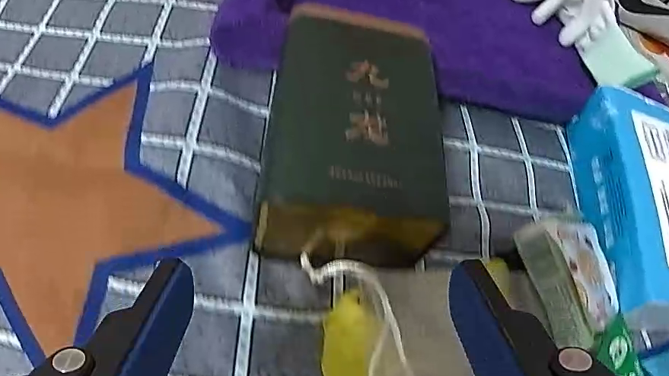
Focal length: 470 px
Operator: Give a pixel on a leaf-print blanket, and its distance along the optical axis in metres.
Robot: not in frame
